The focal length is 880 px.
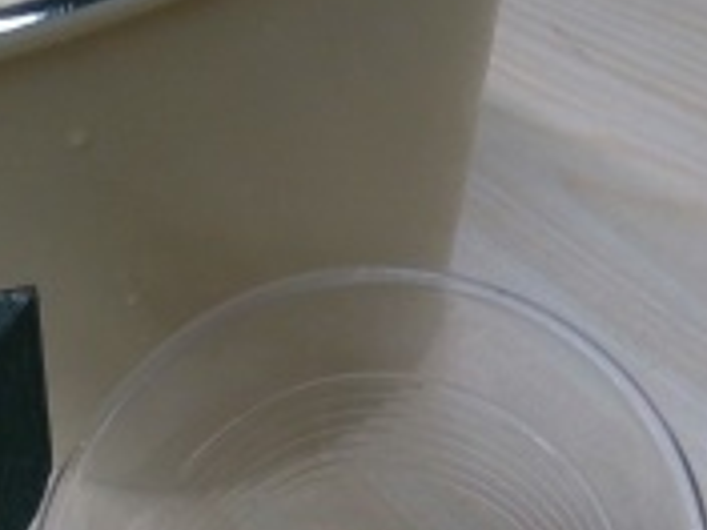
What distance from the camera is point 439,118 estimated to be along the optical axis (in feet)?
0.50

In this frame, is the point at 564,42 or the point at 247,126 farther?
the point at 564,42

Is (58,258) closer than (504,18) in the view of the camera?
Yes

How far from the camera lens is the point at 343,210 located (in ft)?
0.49

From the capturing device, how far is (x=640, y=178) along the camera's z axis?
0.26 m

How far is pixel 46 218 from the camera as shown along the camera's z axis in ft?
0.39

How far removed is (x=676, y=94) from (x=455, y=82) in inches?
6.08

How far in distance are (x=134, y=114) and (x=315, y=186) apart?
0.121 feet

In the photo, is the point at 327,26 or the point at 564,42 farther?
the point at 564,42

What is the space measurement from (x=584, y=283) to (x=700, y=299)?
29mm

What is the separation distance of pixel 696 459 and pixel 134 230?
13.8cm

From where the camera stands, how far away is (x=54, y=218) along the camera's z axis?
12.0 cm

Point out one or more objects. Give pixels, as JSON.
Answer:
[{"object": "clear plastic cup", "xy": [367, 523]}]

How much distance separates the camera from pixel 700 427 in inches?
7.95

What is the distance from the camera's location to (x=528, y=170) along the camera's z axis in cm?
26.0

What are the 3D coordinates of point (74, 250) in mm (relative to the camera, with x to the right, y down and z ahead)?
(-41, -2, 126)

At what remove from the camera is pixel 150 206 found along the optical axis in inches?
4.88

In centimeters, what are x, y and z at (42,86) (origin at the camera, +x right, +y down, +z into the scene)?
(-3.7, -2.1, 10.2)
